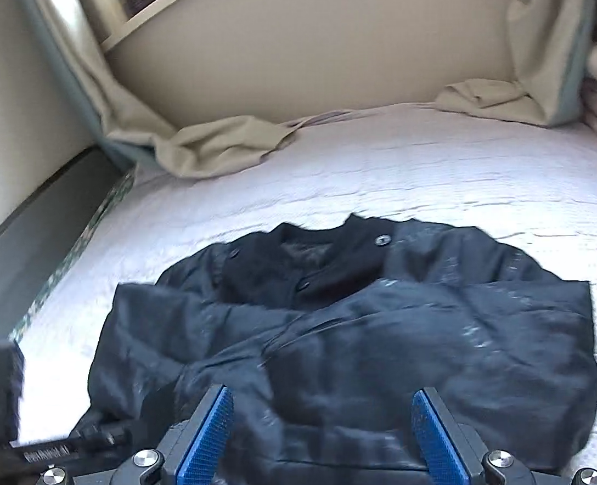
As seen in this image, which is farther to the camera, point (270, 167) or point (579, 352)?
point (270, 167)

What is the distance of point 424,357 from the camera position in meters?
0.163

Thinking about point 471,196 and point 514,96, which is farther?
point 514,96

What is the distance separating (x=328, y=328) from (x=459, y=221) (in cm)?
26.8

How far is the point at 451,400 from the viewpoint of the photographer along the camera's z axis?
143mm

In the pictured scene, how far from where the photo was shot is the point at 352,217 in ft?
1.367

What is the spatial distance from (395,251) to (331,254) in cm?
8.6

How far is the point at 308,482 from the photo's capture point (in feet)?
0.459

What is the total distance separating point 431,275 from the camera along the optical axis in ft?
0.945

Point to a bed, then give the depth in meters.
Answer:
(514,190), 0.387 meters

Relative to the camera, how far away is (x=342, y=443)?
0.477 feet

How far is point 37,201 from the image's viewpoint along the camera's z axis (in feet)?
2.731

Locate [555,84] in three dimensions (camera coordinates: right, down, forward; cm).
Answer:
(46.8, -33.4, 46.0)

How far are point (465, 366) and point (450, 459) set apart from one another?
3.89 inches

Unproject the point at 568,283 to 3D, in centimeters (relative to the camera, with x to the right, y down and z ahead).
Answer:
(18.1, 1.9, 17.6)

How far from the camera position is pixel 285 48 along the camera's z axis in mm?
769

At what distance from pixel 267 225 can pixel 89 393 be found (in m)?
0.350
